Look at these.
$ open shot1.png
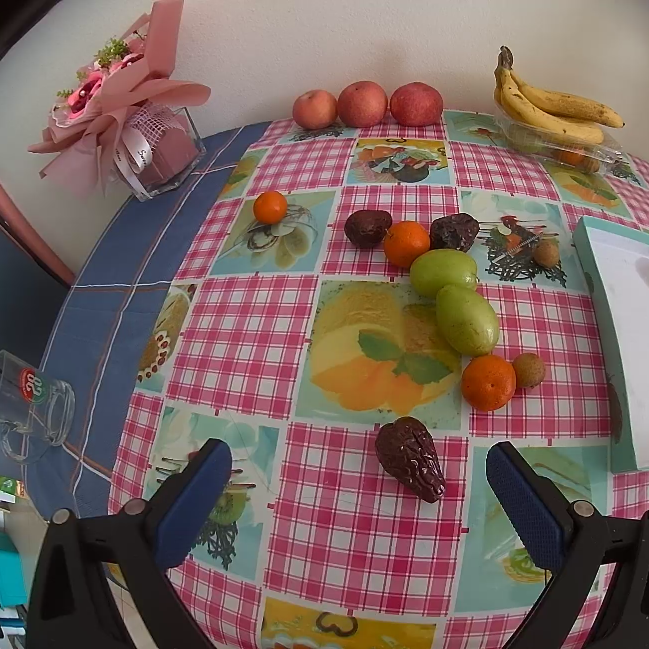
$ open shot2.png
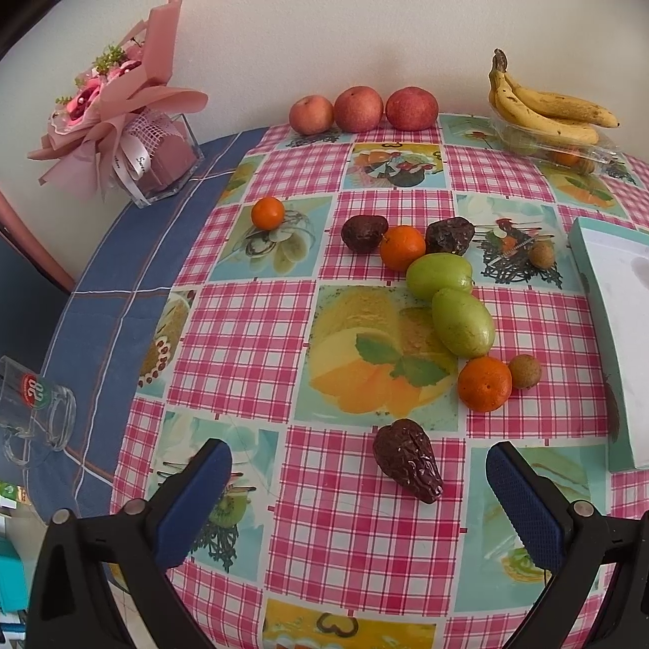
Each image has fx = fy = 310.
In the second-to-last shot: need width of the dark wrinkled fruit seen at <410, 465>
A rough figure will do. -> 3cm
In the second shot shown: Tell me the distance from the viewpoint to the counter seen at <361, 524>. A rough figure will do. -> 17cm
